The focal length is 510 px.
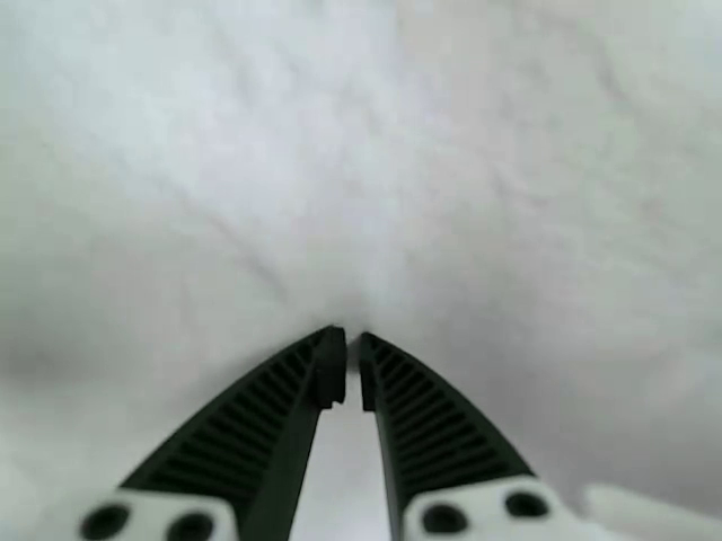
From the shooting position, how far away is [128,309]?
0.508ft

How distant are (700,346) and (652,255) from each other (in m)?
0.038

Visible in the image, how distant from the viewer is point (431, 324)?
159 mm

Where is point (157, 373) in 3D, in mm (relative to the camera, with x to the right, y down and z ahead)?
(-65, 33, 163)

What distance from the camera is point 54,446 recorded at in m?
0.167

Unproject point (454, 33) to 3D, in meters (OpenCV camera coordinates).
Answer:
(0.023, -0.060, 0.129)

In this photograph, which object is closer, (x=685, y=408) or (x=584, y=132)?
(x=584, y=132)

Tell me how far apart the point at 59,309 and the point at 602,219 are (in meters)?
0.164

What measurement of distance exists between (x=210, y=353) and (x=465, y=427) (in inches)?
3.70

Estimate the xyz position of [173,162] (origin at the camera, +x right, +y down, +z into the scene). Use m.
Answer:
(-0.051, -0.029, 0.139)

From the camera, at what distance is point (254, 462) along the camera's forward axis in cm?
8.9

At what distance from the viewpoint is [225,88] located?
0.132 m

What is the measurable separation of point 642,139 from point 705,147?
0.063 feet

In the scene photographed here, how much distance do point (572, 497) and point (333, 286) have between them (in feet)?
0.399

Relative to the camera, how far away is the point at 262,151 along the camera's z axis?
0.138 meters

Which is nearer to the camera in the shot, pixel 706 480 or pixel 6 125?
pixel 6 125

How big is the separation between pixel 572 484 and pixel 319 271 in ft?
0.402

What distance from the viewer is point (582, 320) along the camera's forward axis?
16.0 cm

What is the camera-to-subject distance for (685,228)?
15.0 centimetres

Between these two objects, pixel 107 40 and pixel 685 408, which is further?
pixel 685 408

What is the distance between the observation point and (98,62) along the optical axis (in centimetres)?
12.9
